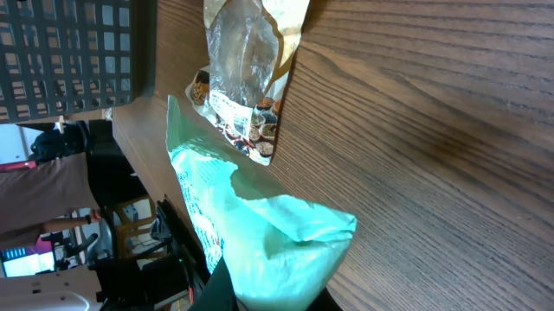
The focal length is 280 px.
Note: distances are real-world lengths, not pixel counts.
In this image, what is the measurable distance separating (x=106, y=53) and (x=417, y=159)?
456 millimetres

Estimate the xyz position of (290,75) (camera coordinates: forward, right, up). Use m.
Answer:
(0.258, 0.014, 0.072)

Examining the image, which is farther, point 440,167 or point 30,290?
point 30,290

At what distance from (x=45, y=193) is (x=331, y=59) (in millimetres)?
2101

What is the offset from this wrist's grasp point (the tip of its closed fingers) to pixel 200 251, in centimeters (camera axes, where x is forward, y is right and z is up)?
(37.5, -12.4, -12.9)

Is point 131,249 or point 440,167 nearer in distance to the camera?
point 440,167

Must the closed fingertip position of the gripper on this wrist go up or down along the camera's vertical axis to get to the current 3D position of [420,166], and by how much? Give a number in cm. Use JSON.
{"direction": "up", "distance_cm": 2.7}

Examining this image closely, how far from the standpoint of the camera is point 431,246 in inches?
7.32

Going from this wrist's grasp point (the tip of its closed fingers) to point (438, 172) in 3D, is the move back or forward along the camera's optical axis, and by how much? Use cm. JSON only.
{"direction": "forward", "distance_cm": 8.1}

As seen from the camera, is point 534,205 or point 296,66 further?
point 296,66

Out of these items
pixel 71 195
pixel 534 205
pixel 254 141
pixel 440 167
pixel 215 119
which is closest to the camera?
pixel 534 205

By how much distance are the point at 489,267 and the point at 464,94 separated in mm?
102

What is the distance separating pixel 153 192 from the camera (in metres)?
0.62

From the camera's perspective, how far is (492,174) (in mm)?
155

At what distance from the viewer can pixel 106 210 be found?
199.2 centimetres

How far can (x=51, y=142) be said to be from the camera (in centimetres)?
341.8

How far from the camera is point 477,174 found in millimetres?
160

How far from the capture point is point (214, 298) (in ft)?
0.21

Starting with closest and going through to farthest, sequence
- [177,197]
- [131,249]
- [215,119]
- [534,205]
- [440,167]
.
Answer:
[534,205], [440,167], [215,119], [177,197], [131,249]

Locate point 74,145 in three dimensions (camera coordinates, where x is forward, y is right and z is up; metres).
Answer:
(3.428, -2.461, 0.106)

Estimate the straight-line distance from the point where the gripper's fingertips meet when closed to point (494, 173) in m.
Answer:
0.14

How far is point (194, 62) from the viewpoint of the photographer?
39.1 centimetres

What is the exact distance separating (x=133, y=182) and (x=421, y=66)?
2.37m

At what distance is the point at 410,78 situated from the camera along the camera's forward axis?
0.18 m

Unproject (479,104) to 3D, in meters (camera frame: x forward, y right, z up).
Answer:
(0.154, 0.114, 0.027)

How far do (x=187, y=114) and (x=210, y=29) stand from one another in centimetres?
19.5

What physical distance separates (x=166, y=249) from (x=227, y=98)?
0.36 metres
